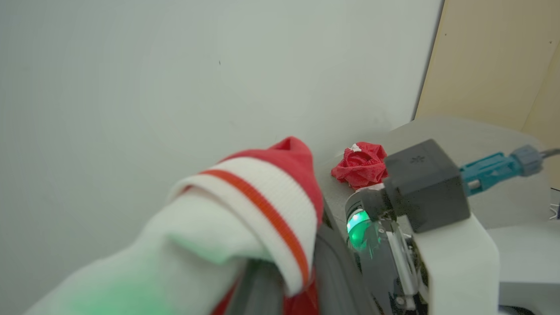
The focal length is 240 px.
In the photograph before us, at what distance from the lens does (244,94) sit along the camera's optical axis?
0.71 metres

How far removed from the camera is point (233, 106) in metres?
0.70

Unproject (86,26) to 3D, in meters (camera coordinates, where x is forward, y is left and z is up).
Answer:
(0.451, 0.347, 0.235)

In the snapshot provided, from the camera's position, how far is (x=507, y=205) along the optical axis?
0.46m

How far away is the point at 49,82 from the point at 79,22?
120 mm

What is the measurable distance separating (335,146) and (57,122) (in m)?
0.94

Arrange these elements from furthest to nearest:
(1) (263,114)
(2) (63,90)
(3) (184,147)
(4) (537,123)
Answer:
(4) (537,123) > (1) (263,114) > (3) (184,147) > (2) (63,90)

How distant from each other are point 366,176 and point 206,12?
51.8cm

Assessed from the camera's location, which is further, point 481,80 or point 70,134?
point 481,80

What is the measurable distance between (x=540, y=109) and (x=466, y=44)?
0.45m

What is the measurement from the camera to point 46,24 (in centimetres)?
41.5

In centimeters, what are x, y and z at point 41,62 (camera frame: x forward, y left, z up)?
(42.4, 40.7, 16.2)

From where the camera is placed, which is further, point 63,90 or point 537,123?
point 537,123

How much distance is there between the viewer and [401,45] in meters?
1.22

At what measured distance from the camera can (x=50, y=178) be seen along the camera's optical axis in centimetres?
47.7

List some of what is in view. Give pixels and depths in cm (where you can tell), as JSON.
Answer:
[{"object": "jersey", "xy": [253, 201]}, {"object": "seat", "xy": [447, 132], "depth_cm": 85.3}]

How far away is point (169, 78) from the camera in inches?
22.51

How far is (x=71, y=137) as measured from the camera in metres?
0.48
